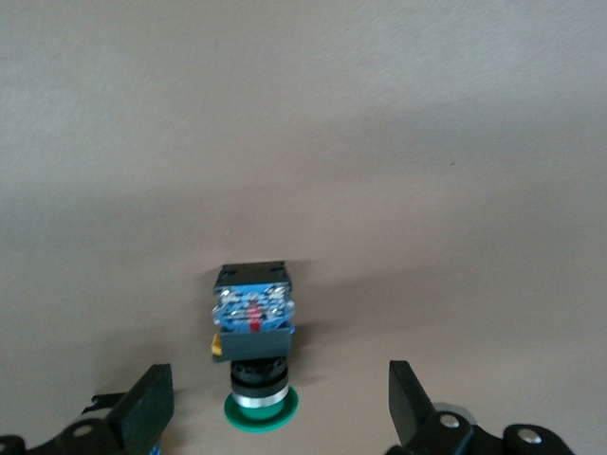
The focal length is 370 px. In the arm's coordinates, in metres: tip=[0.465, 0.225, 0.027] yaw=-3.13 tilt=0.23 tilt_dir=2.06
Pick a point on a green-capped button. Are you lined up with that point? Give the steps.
Green-capped button: pixel (254, 371)
Spot straight below the gripper: (282, 357)
Offset right in the image ≈ -0.013 m
Offset up in the image ≈ -0.006 m
Image right, in the arm's axes = (cos(yaw), sin(yaw)) = (cos(-3.13), sin(-3.13)) = (-1.000, -0.012)
Image up, in the arm's axes = (-sin(yaw), cos(yaw)) = (0.012, -1.000)
Move = offset right × image right + offset up × image up = -0.013 × (-1.000, -0.012) + (-0.006) × (0.012, -1.000) = (0.013, 0.006) m
Goal = tip + move = (0.465, 0.225) + (0.013, 0.006) = (0.478, 0.231) m
Length of the move = √(0.013² + 0.006²) = 0.014 m
Lined up (within 0.02 m)? 0.014 < 0.02, so yes
